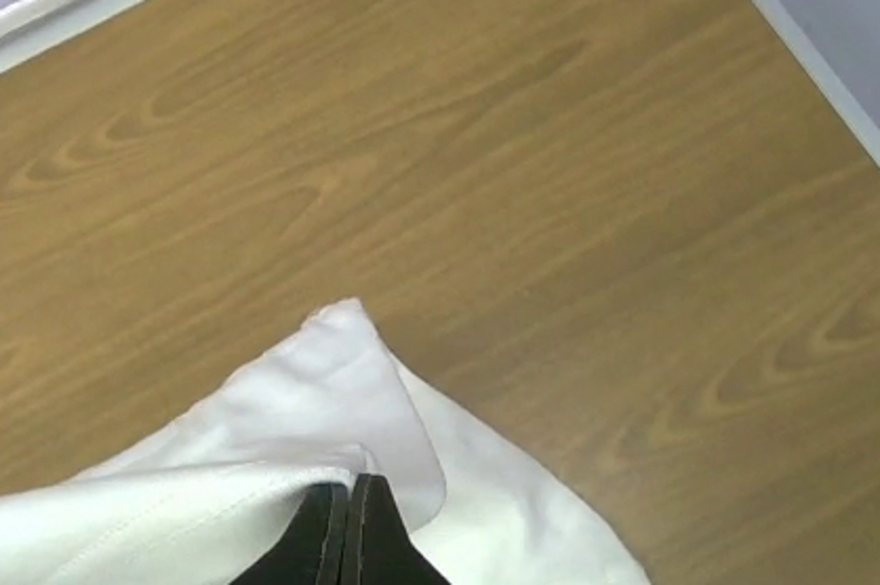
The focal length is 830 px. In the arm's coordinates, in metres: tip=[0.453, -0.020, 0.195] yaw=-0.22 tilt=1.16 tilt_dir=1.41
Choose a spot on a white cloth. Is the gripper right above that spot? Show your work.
White cloth: pixel (491, 529)
Going straight down, the gripper lands at: (436, 564)
Error right in the image ≈ 0.022 m
Error up in the image ≈ 0.012 m
Image right, in the arm's axes = (cos(yaw), sin(yaw)) = (cos(-0.22), sin(-0.22)) = (0.976, -0.218)
Image up, in the arm's axes = (-sin(yaw), cos(yaw)) = (0.218, 0.976)
Move = error right × image right + error up × image up = 0.022 × (0.976, -0.218) + 0.012 × (0.218, 0.976) = (0.024, 0.007) m
Goal = tip + move = (0.453, -0.020) + (0.024, 0.007) = (0.477, -0.013) m
Length of the move = √(0.024² + 0.007²) = 0.025 m
Lined up (within 0.02 m)? 0.025 ≥ 0.02, so no
